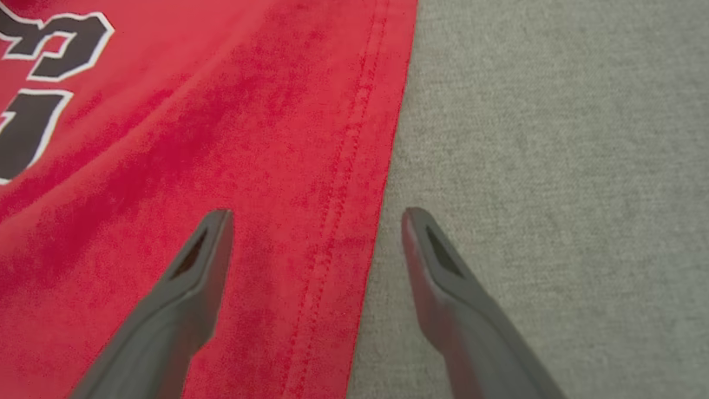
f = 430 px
Q1. Distance from camera to the surface at 417,55: does it exceed 9.2cm? Reply YES or NO.
A1. YES

Q2. How far off is the surface at 47,217 from whoever took this picture?
A2. The surface at 47,217 has a depth from the camera of 13.0cm.

Q3. Pick the farther one: the red hem at pixel 376,124 or the surface at 50,6.
A3. Of the red hem at pixel 376,124 and the surface at 50,6, the one farther from the camera is the surface at 50,6.

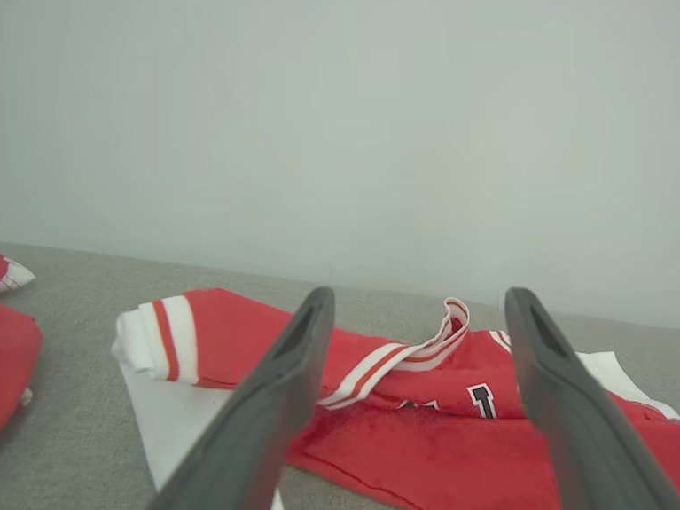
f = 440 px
Q4. Distance from camera to the garment at pixel 468,464: does it exceed 10cm? Reply YES or NO.
A4. YES

Q5. How far off is the surface at 528,10 from whoever took this picture?
A5. The surface at 528,10 has a depth from the camera of 47.5cm.

Q6. Pick the farther one: the surface at 391,230 or the surface at 488,74.
A6. Of the surface at 391,230 and the surface at 488,74, the one farther from the camera is the surface at 391,230.

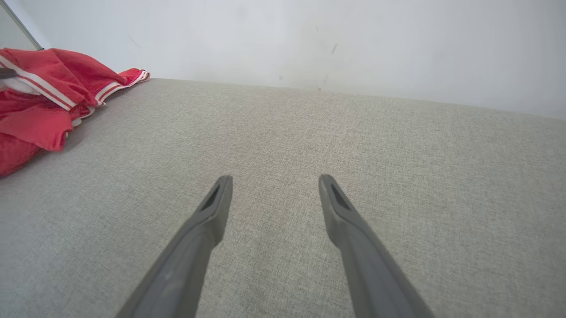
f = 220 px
Q7. Distance from camera to the surface at 105,85: does it exceed 10cm? Reply YES or NO.
A7. YES

Q8. How far off is the pale wall at pixel 309,40 from whoever took this picture?
A8. The pale wall at pixel 309,40 has a depth from the camera of 41.6cm.

Q9. Pick the farther one: the surface at 40,149 or the surface at 521,117.
A9. Of the surface at 40,149 and the surface at 521,117, the one farther from the camera is the surface at 40,149.

